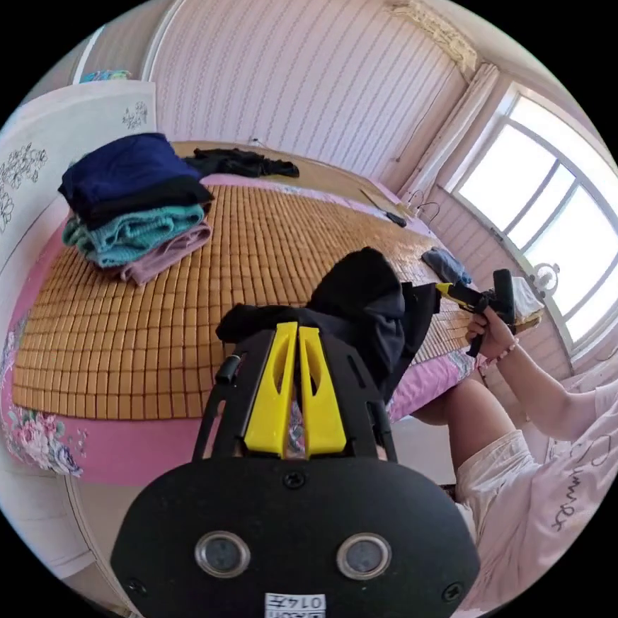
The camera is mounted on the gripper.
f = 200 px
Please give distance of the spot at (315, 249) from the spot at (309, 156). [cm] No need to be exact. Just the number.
156
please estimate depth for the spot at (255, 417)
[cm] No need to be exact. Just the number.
6
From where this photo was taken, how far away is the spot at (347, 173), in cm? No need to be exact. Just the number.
160
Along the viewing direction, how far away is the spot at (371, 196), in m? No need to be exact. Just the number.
1.32
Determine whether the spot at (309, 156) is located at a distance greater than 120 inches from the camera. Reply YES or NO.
NO
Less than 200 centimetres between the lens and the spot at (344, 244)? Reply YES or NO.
YES
